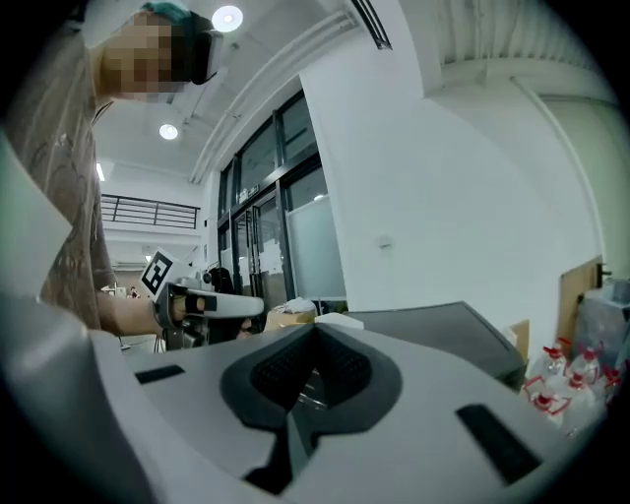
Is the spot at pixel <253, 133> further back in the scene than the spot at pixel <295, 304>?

yes

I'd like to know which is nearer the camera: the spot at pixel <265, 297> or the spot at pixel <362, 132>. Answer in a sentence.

Between the spot at pixel <362, 132> and the spot at pixel <265, 297>, the nearer to the camera turns out to be the spot at pixel <362, 132>.

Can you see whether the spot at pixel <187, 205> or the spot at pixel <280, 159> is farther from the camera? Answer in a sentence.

Looking at the spot at pixel <187, 205> and the spot at pixel <280, 159>, the one further back is the spot at pixel <187, 205>.

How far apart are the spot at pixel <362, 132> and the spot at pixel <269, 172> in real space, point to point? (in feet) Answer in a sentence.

The estimated distance from the spot at pixel <269, 172> to the spot at pixel <362, 132> is 6.5 ft.

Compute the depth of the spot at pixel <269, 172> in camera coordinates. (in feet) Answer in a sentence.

Looking through the camera, the spot at pixel <269, 172> is about 8.3 ft away.

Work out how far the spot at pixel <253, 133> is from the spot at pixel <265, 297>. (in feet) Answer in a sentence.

The spot at pixel <253, 133> and the spot at pixel <265, 297> are 12.5 ft apart.

